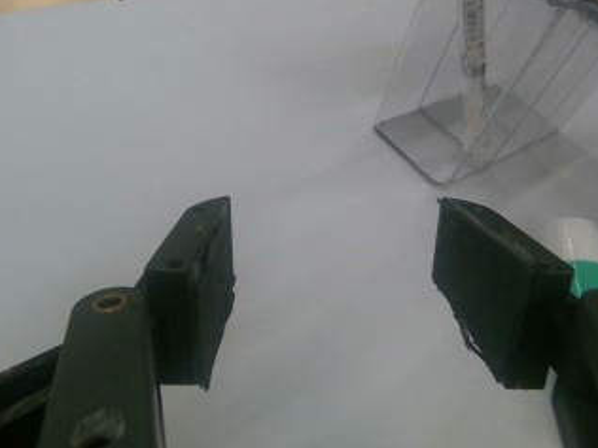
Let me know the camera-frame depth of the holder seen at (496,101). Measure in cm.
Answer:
18.5 cm
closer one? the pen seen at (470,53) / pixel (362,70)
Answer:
the pen seen at (470,53)
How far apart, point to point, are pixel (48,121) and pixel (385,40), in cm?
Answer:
24.6 cm
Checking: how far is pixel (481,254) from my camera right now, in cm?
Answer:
7.5 cm
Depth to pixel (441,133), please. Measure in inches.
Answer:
9.9 in
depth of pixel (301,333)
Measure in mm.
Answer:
158 mm
